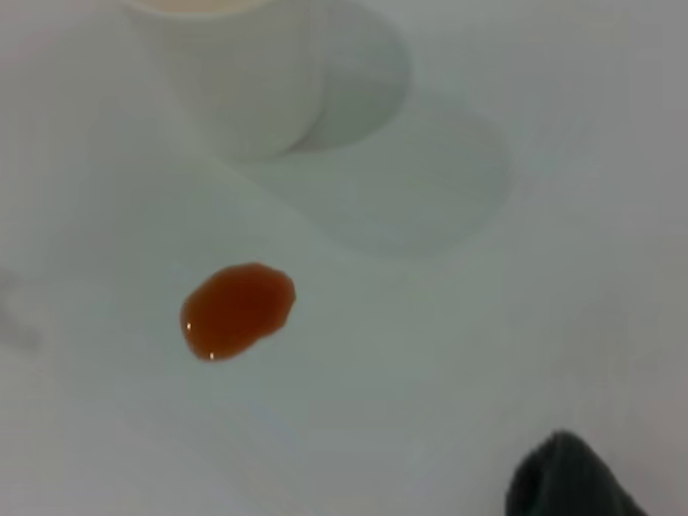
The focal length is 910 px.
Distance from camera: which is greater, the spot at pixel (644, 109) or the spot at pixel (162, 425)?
The spot at pixel (644, 109).
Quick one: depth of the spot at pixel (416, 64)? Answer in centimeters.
35.1 cm.
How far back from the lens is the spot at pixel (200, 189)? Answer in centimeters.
33.1 cm.
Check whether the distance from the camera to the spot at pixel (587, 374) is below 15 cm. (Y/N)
N.
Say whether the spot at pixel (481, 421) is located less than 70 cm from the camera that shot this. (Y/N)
Y.
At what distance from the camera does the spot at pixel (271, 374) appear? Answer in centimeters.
29.5 cm.
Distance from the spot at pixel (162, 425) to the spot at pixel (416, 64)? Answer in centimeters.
16.5 cm.
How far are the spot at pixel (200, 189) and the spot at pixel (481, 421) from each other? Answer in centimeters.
13.0 cm.
